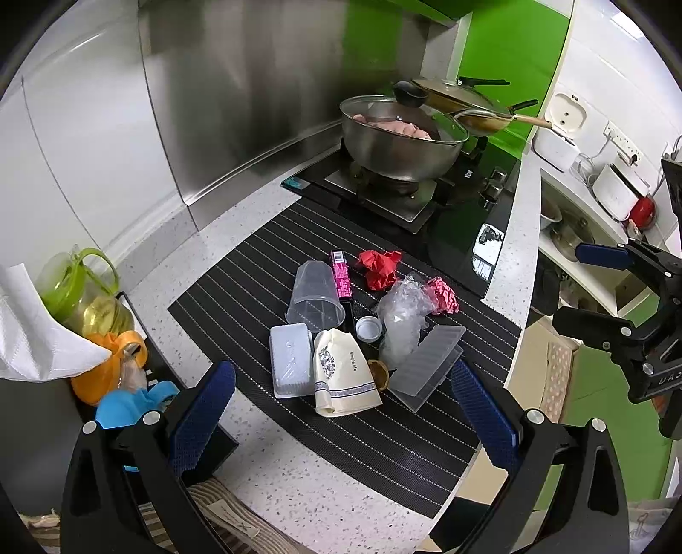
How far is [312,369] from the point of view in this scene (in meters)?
0.26

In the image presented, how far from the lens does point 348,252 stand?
39.3 cm

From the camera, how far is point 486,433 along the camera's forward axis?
7.2 centimetres

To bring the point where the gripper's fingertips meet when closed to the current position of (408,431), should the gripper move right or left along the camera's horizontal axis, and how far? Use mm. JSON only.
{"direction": "right", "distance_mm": 74}

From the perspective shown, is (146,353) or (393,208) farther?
(393,208)

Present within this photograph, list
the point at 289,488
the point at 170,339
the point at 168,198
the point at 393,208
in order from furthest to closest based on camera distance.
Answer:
the point at 393,208, the point at 168,198, the point at 170,339, the point at 289,488

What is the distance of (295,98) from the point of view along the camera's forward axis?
405mm

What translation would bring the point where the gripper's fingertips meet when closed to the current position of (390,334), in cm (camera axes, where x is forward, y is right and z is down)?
(16.0, 5.3, 1.6)

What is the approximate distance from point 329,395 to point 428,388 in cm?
13.0

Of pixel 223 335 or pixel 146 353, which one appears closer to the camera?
pixel 146 353

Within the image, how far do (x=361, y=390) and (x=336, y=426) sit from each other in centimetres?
5.0

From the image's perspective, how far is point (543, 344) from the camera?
1186 mm

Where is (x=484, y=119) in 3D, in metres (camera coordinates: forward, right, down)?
(0.493, 0.358, -0.431)

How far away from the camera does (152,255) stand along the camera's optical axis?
337mm

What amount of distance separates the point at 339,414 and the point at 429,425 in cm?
10.7

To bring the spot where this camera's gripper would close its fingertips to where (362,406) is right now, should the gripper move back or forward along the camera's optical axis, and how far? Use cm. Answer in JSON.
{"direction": "forward", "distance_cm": 13.0}

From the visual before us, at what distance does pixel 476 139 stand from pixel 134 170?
0.94 meters

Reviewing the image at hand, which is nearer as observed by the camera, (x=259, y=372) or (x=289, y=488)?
(x=289, y=488)

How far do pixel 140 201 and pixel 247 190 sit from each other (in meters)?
0.21

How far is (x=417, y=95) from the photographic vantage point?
32.2cm

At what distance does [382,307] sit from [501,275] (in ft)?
0.83

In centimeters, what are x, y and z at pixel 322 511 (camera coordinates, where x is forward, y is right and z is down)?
(20.4, -2.3, 23.7)

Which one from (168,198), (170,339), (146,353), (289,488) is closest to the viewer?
(289,488)

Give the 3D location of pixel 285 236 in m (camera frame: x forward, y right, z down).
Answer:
(0.404, -0.091, -0.083)

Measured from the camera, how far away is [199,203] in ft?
1.21

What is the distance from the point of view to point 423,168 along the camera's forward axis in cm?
36.2

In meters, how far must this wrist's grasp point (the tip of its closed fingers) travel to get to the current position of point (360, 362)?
0.16
